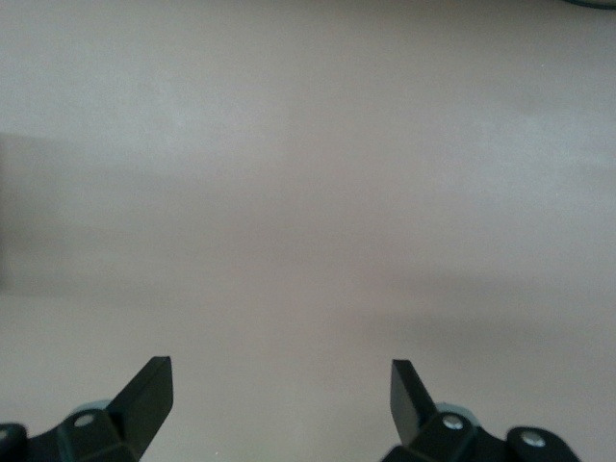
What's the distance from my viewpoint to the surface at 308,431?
64.0 cm
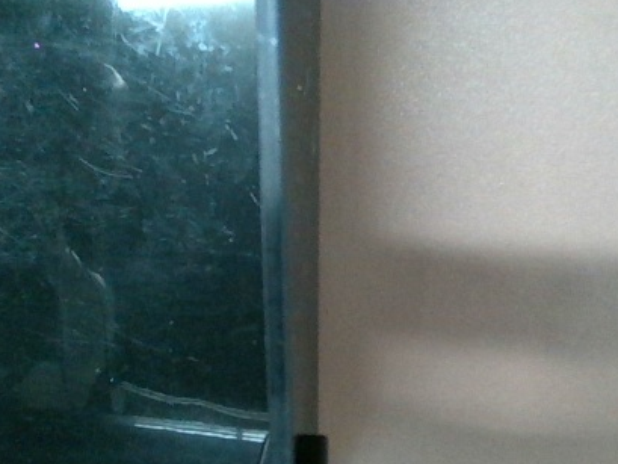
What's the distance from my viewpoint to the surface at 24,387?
21.4 cm
